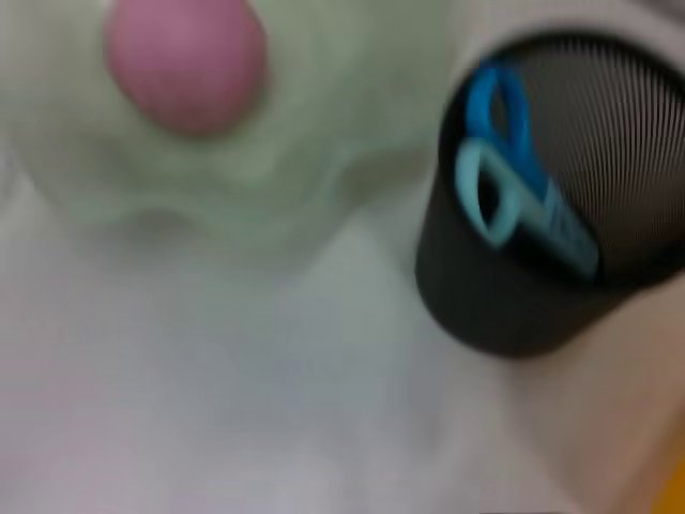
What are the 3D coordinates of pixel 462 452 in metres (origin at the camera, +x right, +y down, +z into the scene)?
(0.045, 0.077, 0.261)

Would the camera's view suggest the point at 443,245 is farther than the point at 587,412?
No

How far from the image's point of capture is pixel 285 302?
0.916 feet

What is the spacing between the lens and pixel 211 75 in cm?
26.1

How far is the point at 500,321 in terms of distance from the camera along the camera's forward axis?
9.01 inches

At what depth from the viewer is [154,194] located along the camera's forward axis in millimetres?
293

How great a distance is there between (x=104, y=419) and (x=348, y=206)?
0.445 feet

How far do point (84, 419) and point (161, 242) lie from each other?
80 millimetres

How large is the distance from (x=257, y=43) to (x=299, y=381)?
14.4 centimetres

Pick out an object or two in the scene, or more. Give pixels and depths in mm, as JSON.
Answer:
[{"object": "pen holder", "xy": [503, 305], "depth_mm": 213}]

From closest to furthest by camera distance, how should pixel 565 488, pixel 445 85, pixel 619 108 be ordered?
pixel 619 108 < pixel 565 488 < pixel 445 85

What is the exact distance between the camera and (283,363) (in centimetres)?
27.2

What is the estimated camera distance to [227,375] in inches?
10.67

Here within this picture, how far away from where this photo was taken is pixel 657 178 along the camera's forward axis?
0.213 metres

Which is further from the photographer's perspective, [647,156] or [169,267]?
[169,267]

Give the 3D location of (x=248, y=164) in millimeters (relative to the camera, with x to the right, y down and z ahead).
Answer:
(-45, -42, 291)

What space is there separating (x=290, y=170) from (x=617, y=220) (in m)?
0.140

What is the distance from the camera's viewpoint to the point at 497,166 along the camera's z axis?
0.192 meters
